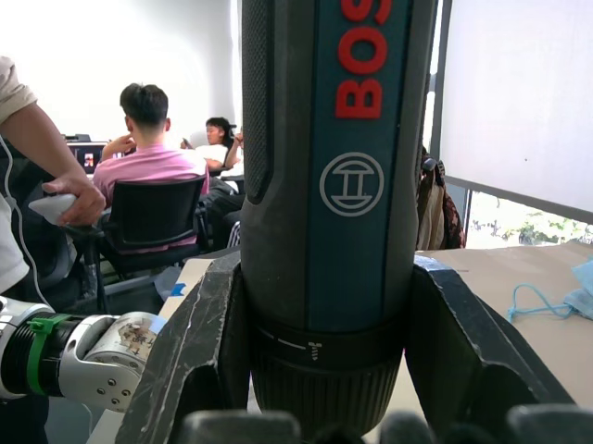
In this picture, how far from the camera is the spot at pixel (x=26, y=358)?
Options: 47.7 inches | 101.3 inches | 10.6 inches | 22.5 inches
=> 10.6 inches
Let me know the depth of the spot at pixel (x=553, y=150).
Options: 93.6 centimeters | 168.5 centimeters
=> 93.6 centimeters
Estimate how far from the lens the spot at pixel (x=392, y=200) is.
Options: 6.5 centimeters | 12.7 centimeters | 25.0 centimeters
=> 6.5 centimeters
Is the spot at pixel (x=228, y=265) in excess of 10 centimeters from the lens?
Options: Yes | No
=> No
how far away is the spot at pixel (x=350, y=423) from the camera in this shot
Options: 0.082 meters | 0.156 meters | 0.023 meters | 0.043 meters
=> 0.082 meters
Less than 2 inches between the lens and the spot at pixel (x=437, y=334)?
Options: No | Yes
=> No
